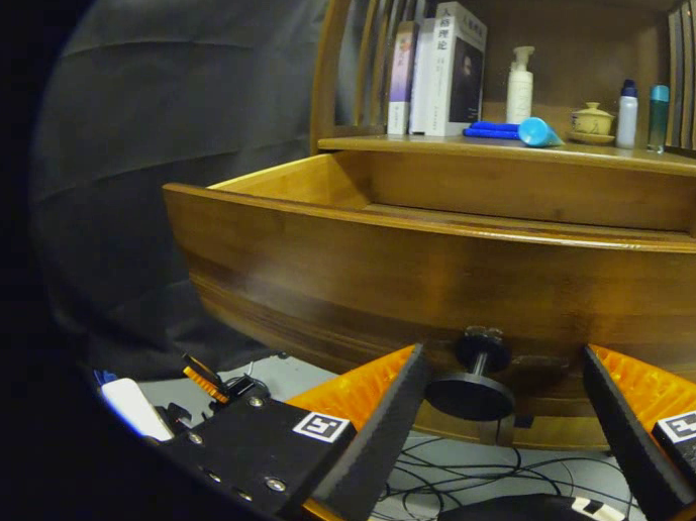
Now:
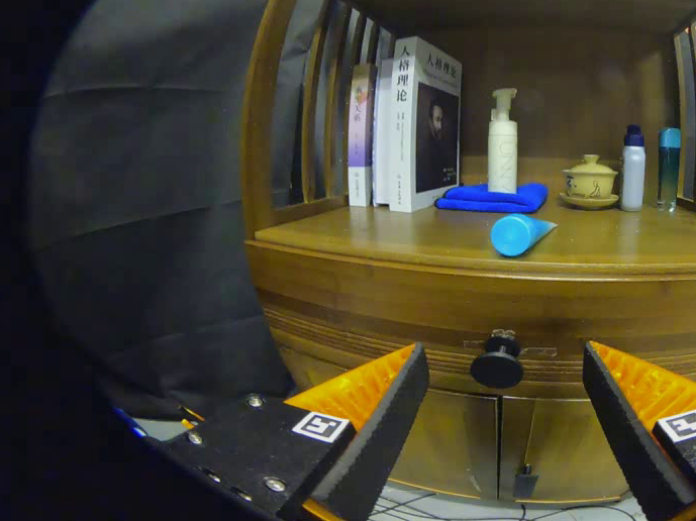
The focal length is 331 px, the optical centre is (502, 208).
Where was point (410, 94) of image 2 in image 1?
[449, 45]
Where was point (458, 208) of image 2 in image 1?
[482, 136]
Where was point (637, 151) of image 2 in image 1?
[631, 101]
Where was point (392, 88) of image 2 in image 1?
[433, 40]
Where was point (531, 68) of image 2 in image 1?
[546, 32]
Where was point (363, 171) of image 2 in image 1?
[402, 105]
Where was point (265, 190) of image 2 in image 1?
[329, 111]
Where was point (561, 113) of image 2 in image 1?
[569, 70]
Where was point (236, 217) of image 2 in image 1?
[265, 161]
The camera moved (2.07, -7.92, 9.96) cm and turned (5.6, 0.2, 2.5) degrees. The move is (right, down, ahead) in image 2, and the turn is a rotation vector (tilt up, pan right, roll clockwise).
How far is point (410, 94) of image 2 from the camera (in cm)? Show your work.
In image 1: (449, 45)
Lens distortion: too large to triangulate
Estimated depth ≈ 39.0 cm
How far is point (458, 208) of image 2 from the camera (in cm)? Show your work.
In image 1: (482, 136)
Lens distortion: too large to triangulate
Estimated depth ≈ 43.0 cm
